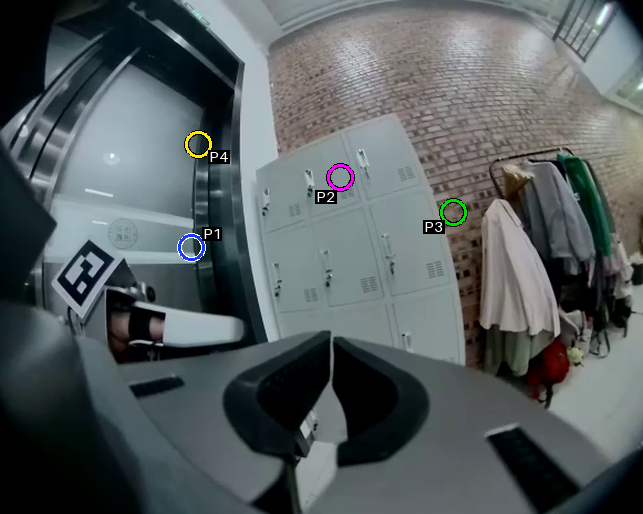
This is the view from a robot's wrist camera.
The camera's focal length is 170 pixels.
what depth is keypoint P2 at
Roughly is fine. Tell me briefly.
Somewhere near 0.76 metres.
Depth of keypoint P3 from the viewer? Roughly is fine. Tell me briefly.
Somewhere near 0.90 metres.
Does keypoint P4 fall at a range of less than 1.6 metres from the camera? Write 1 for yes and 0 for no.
1
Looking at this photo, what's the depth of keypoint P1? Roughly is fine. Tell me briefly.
The depth is 0.76 metres.
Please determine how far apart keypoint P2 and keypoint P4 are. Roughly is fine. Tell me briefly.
Estimated: 0.97 metres.
